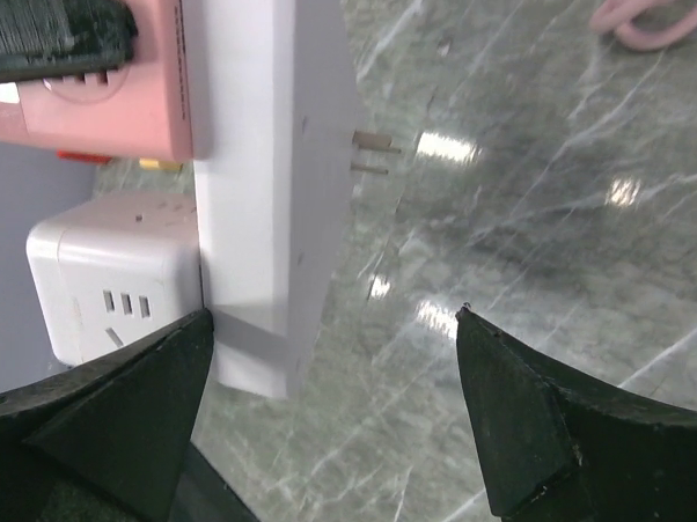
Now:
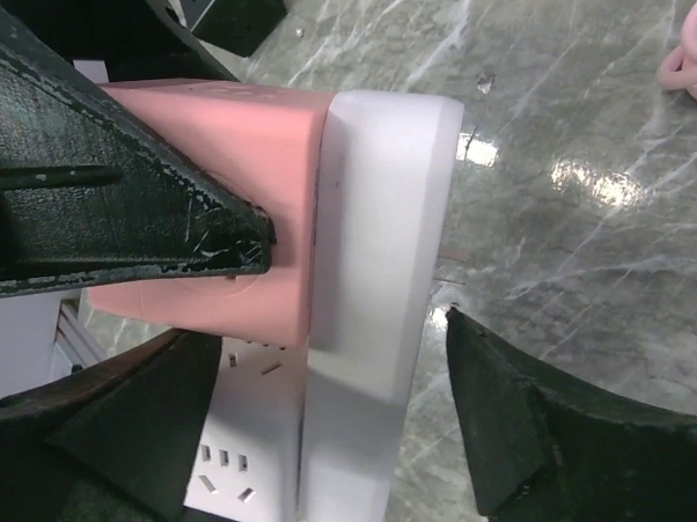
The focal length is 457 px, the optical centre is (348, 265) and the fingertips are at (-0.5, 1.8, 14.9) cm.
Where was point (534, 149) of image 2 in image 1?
[487, 104]
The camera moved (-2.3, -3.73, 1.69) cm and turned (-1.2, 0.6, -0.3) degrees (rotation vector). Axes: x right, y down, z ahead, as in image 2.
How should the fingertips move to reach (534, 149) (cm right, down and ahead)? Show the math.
Same point in image 1: (487, 104)
Lens distortion: small
With the camera's turn undone = (487, 104) rotated by (1.2, -0.6, 0.3) degrees = (484, 94)
Disparity in y = 94 − 149 = -55 px
Pixels from centre = 94 − 265 = -171 px
Depth = (focal length × move down − pixels from centre × move ahead) / disparity = (457 × (-3.73) − (-171) × 1.69) / (-55) = (-1704.61 − (-288.99)) / (-55) = -1415.62 / (-55) = 25.7 cm
Right of the camera = (x − centre x) × depth / focal length = (534 − 348) × 25.7 / 457 = 10.5 cm
Down from the camera = (y − centre y) × depth / focal length = (149 − 265) × 25.7 / 457 = -6.5 cm
Offset = (right, down, depth) − fingertips = (10.5, -6.5, 25.7) − (-0.5, 1.8, 14.9) = (11.0, -8.3, 10.8) cm
Between the fingers? no
